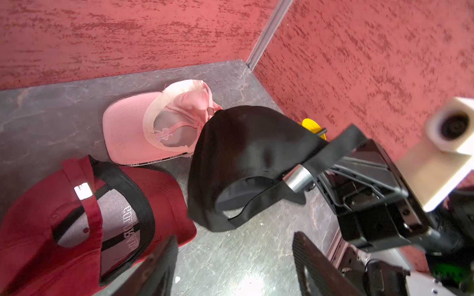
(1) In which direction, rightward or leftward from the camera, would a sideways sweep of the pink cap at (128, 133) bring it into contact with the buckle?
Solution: Rightward
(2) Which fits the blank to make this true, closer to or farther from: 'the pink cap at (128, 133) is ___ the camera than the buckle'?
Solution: Farther from
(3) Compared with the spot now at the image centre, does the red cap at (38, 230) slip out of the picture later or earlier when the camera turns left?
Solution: Later
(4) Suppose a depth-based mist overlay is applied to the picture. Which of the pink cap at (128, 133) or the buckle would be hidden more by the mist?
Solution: The pink cap
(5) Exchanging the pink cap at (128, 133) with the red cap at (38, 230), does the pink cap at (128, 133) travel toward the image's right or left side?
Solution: Left
